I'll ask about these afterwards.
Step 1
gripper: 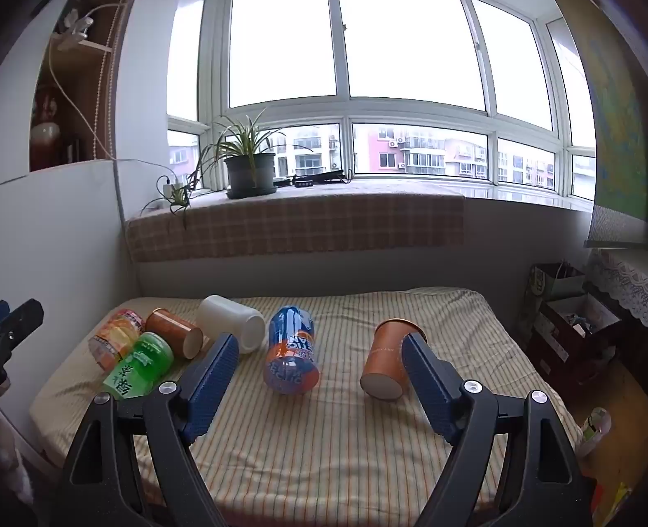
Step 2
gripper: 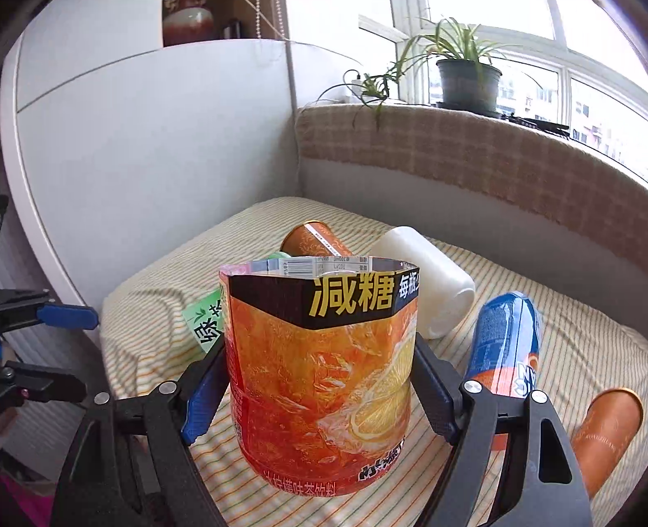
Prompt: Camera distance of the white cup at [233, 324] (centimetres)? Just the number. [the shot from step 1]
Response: 32.3

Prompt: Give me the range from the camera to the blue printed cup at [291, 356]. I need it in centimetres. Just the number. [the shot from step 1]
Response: 25.7

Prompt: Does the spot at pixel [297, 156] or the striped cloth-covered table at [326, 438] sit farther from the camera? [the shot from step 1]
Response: spot at pixel [297, 156]

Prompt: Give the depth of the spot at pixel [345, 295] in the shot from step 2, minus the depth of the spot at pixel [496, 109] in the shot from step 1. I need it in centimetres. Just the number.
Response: -95.8

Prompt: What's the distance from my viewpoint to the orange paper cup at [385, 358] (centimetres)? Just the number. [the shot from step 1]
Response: 25.5

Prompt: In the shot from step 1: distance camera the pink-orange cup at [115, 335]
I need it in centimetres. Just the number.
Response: 26.4

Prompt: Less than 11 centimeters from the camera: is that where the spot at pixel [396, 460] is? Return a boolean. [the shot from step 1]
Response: False

